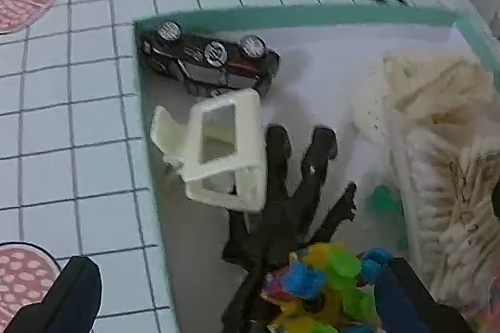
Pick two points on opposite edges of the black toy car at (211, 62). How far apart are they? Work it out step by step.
True span ≈ 7.1 cm
Edge pixels: (139, 50), (275, 74)
Span in the image = √((275 - 139)² + (74 - 50)²) = 138 px
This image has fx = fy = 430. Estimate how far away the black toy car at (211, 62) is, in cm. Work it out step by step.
Depth = focal length · true span / span in the image = 430 · 7.1 / 138 = 22.1 cm
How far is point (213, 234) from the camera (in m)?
0.19
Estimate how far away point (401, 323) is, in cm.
9.0
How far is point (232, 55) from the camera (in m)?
0.21
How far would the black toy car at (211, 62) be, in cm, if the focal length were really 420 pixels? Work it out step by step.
Depth = focal length · true span / span in the image = 420 · 7.1 / 138 = 21.6 cm
